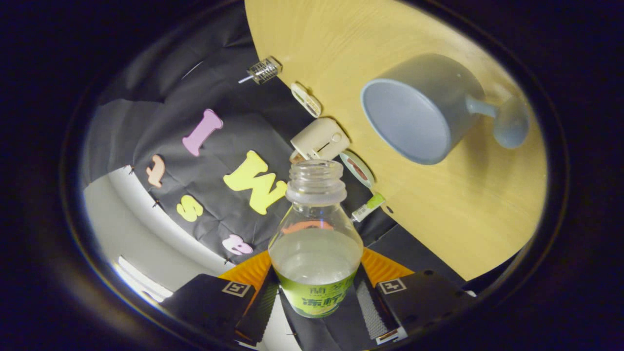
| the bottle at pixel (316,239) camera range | 3 in |
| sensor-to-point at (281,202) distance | 36 in |
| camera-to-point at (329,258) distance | 3 in |
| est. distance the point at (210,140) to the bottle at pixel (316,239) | 37 in |
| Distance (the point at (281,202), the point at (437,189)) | 33 in |
